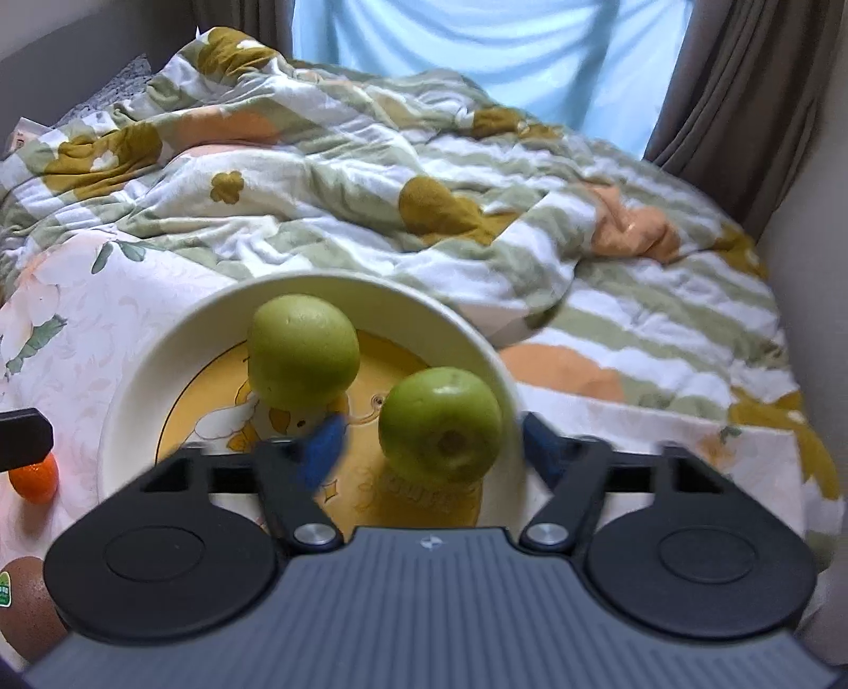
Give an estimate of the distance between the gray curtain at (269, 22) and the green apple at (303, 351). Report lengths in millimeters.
1418 mm

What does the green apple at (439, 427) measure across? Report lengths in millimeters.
43 mm

